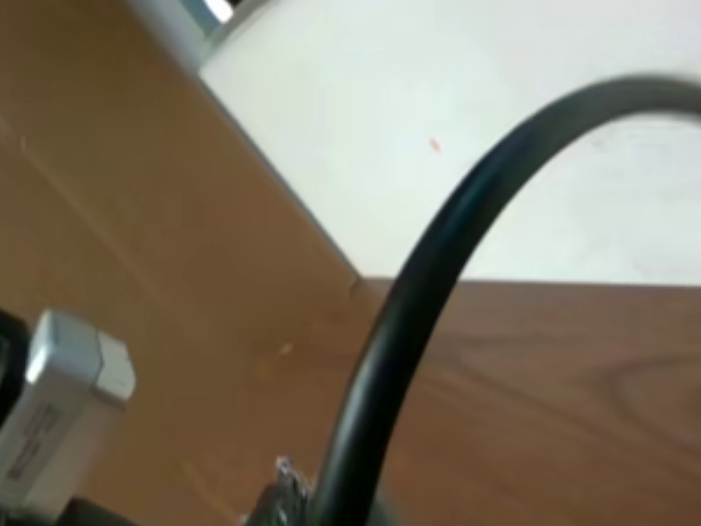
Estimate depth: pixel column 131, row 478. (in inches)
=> 36 inches
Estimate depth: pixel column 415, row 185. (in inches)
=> 30 inches
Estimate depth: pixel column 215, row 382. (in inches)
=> 38 inches
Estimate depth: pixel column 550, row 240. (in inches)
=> 26 inches
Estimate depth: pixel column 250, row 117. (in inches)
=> 37 inches
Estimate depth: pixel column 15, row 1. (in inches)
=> 34 inches
